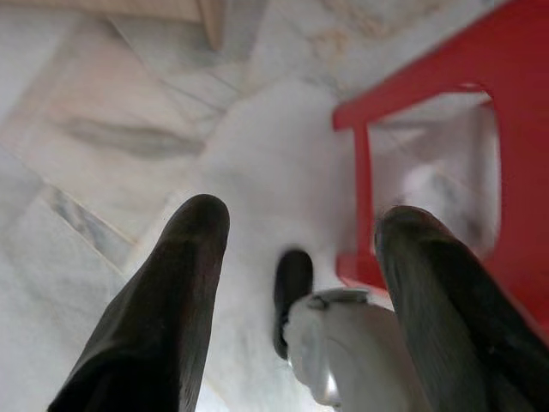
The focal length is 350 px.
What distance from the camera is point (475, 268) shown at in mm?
68

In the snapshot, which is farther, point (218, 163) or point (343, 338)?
point (218, 163)

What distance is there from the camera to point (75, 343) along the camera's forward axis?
25.10 inches

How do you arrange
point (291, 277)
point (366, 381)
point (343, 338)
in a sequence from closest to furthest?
1. point (366, 381)
2. point (343, 338)
3. point (291, 277)

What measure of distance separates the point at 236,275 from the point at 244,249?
2.02 inches

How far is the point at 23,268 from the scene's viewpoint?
0.632 meters

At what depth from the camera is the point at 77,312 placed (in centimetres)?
63.8

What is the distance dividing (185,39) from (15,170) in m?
0.392

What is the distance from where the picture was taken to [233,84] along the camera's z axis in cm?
65.3

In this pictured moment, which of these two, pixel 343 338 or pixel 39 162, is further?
pixel 39 162

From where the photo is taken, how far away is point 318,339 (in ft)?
0.979

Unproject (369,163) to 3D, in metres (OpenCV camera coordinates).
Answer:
(0.142, -0.064, 0.538)

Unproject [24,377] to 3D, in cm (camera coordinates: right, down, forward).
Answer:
(-45.9, 31.3, 63.2)

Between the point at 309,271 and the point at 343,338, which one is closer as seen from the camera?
the point at 343,338

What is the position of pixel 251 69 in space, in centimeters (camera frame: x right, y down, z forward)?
(-4.8, -25.5, 65.5)

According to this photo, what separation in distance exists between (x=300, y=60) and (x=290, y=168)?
207mm

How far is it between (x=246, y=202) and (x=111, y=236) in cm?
25.5

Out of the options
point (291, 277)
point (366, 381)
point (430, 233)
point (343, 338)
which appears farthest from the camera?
point (291, 277)

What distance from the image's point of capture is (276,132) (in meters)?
0.657

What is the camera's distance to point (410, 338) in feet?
0.269

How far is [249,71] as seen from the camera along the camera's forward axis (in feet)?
2.146

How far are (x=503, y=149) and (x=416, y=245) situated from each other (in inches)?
9.52

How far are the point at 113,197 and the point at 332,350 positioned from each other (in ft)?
1.715
